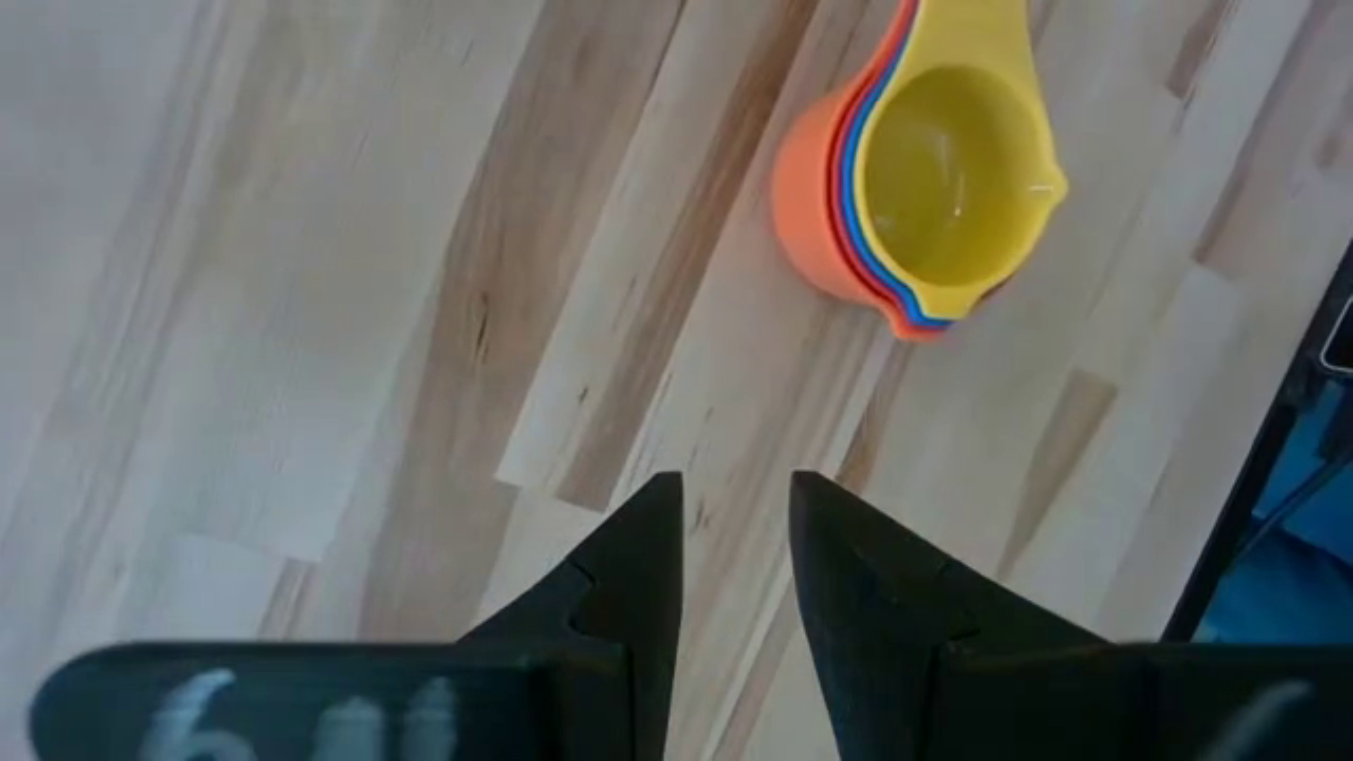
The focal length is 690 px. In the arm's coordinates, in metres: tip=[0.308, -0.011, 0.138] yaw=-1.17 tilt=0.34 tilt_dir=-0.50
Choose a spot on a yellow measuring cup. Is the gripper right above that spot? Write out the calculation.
Yellow measuring cup: pixel (960, 180)
Going straight down, the gripper lands at: (600, 383)
Gap right in the picture ≈ 0.125 m
Gap up in the picture ≈ 0.073 m
Picture right, in the arm's axes = (cos(yaw), sin(yaw)) = (cos(-1.17), sin(-1.17)) = (0.390, -0.921)
Picture up, in the arm's axes = (-sin(yaw), cos(yaw)) = (0.921, 0.390)
Move = gap right × picture right + gap up × picture up = 0.125 × (0.390, -0.921) + 0.073 × (0.921, 0.390) = (0.116, -0.087) m
New position = tip + move = (0.308, -0.011) + (0.116, -0.087) = (0.424, -0.098) m
Distance to move = √(0.116² + (-0.087)²) = 0.145 m
Lined up (within 0.02 m)? 0.145 ≥ 0.02, so no
